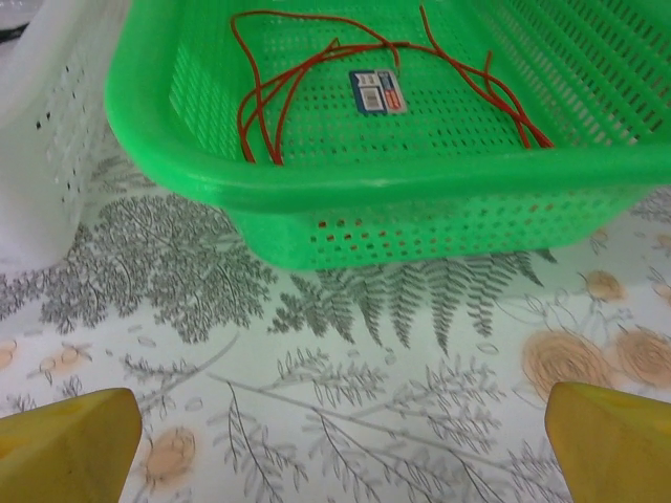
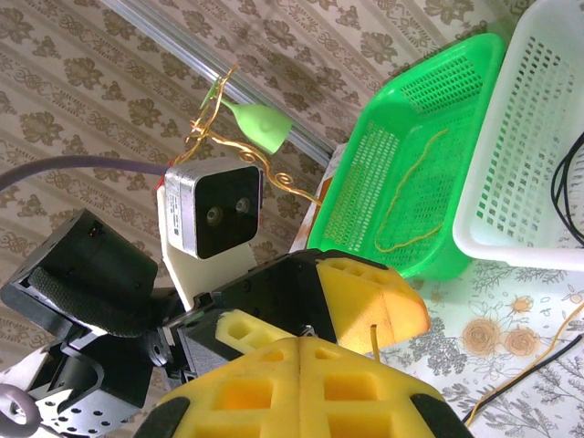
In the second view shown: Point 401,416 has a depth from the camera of 5.8cm.
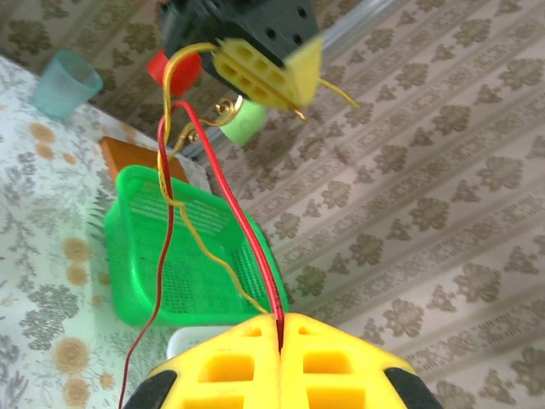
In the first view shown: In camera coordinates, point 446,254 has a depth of 20.4cm.
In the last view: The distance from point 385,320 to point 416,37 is 60.9cm.
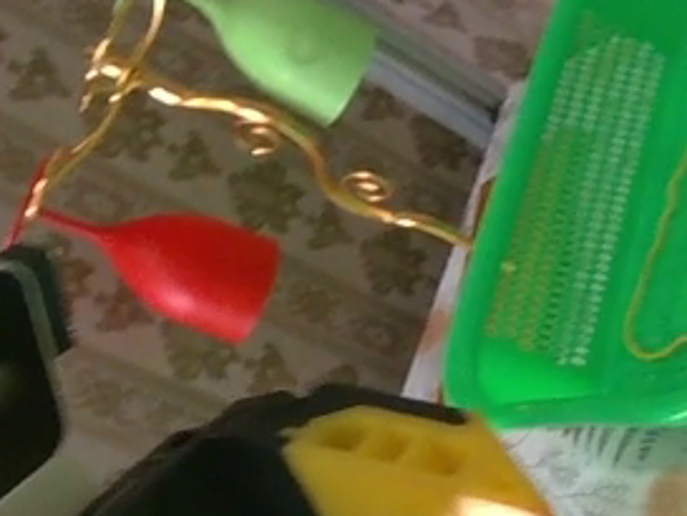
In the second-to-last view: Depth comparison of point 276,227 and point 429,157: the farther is point 276,227.
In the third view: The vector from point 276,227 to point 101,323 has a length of 43.2cm.
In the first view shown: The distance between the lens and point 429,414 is 17.2cm.
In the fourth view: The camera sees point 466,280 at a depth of 60.2cm.
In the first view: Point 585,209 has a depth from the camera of 17.4cm.
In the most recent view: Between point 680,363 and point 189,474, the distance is 38.9cm.
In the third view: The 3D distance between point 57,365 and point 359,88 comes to 75.5cm.
